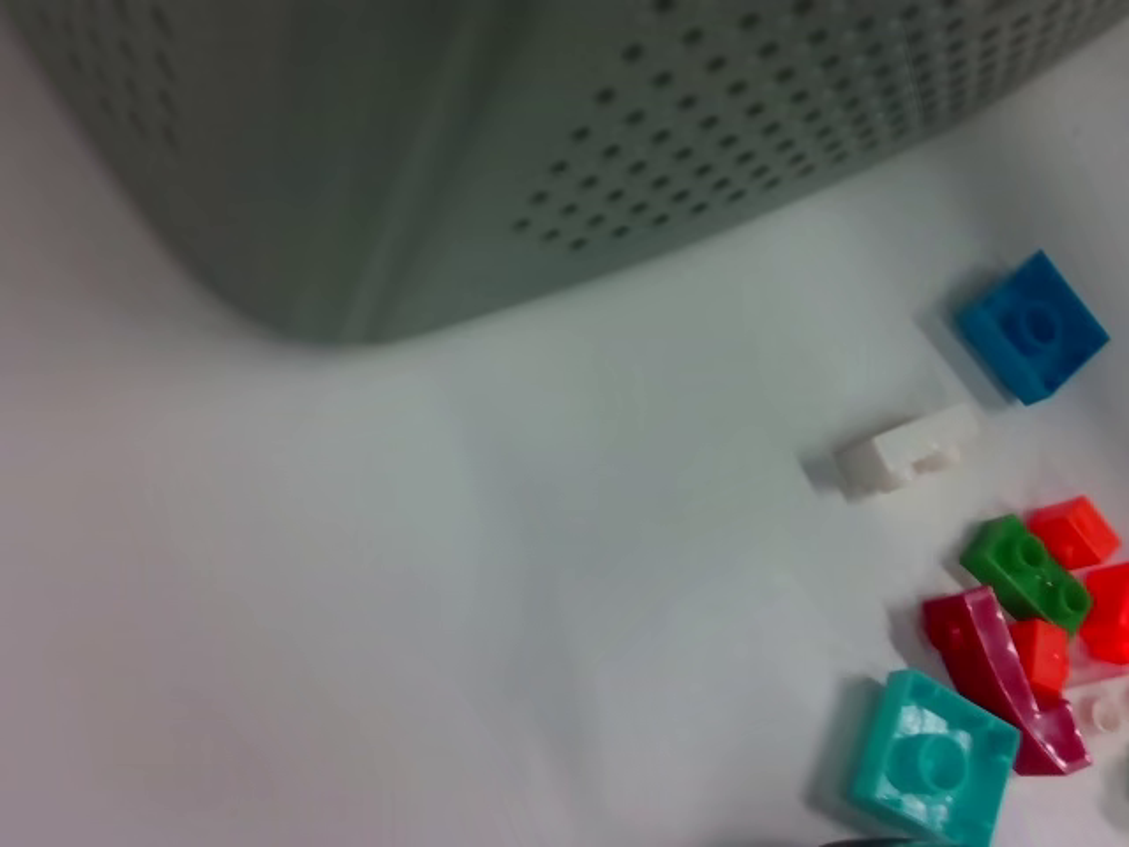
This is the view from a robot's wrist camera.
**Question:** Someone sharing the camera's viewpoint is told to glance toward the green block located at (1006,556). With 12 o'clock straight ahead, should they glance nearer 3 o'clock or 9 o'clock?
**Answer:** 3 o'clock

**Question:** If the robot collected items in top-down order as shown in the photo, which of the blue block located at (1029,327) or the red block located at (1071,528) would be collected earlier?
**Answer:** the blue block

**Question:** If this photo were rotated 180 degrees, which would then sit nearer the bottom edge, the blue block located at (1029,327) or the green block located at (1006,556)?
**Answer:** the blue block

